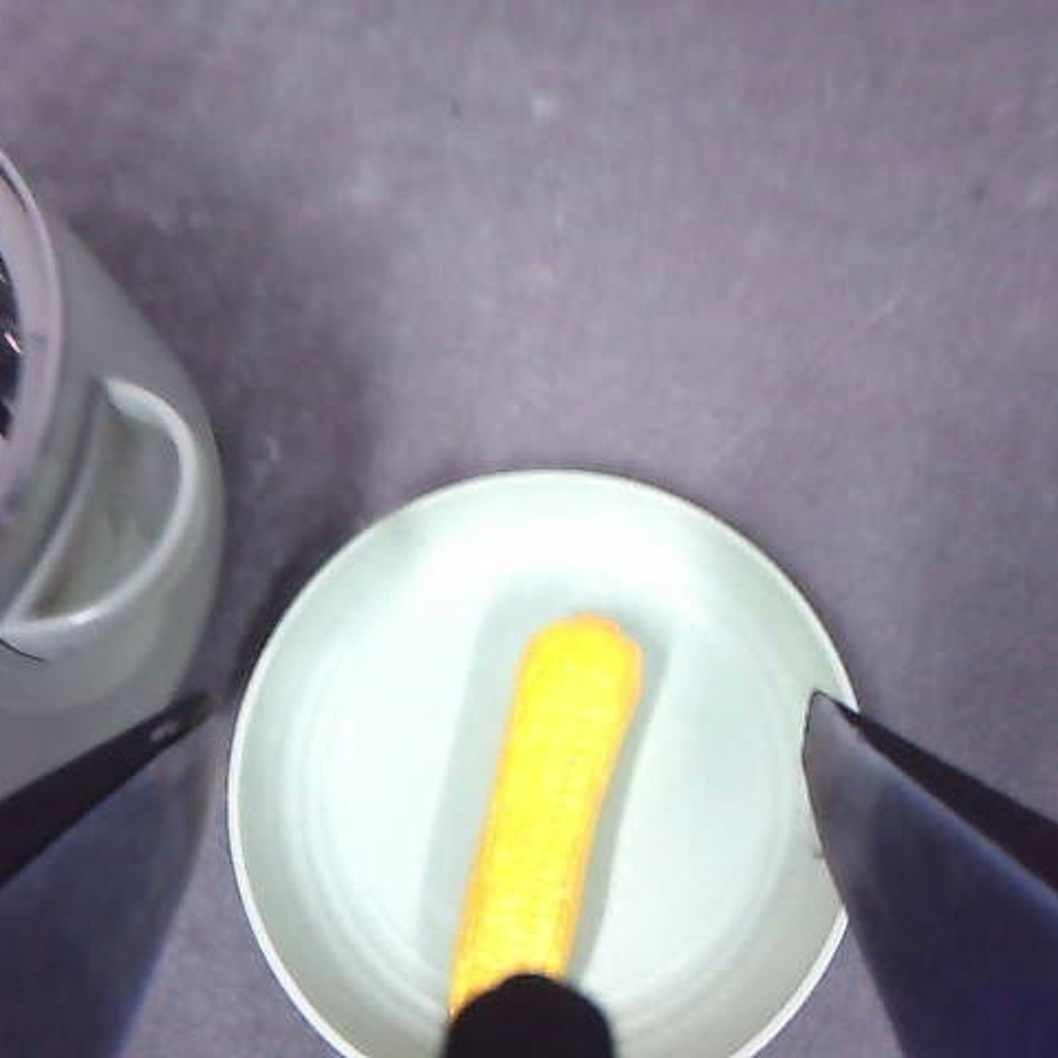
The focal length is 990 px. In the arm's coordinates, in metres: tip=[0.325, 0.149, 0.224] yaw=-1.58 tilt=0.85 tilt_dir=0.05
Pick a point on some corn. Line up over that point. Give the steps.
Corn: at (580, 673)
Going straight down, the gripper lands at: (540, 890)
Offset right in the picture ≈ 0.012 m
Offset up in the picture ≈ 0.062 m
Picture right, in the arm's axes = (cos(yaw), sin(yaw)) = (cos(-1.58), sin(-1.58)) = (-0.009, -1.000)
Picture up, in the arm's axes = (-sin(yaw), cos(yaw)) = (1.000, -0.009)
Move = offset right × picture right + offset up × picture up = 0.012 × (-0.009, -1.000) + 0.062 × (1.000, -0.009) = (0.062, -0.013) m
New position = tip + move = (0.325, 0.149) + (0.062, -0.013) = (0.387, 0.136) m
Length of the move = √(0.062² + (-0.013)²) = 0.063 m
Lined up before moving (within 0.02 m)? 0.063 ≥ 0.02, so no
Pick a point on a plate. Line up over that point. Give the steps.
Plate: at (375, 704)
Going straight down, the gripper lands at: (540, 890)
Offset right in the picture ≈ -0.058 m
Offset up in the picture ≈ 0.064 m
Picture right, in the arm's axes = (cos(yaw), sin(yaw)) = (cos(-1.58), sin(-1.58)) = (-0.009, -1.000)
Picture up, in the arm's axes = (-sin(yaw), cos(yaw)) = (1.000, -0.009)
Move = offset right × picture right + offset up × picture up = -0.058 × (-0.009, -1.000) + 0.064 × (1.000, -0.009) = (0.065, 0.057) m
New position = tip + move = (0.325, 0.149) + (0.065, 0.057) = (0.390, 0.206) m
Length of the move = √(0.065² + 0.057²) = 0.086 m
Lined up before moving (within 0.02 m)? 0.086 ≥ 0.02, so no
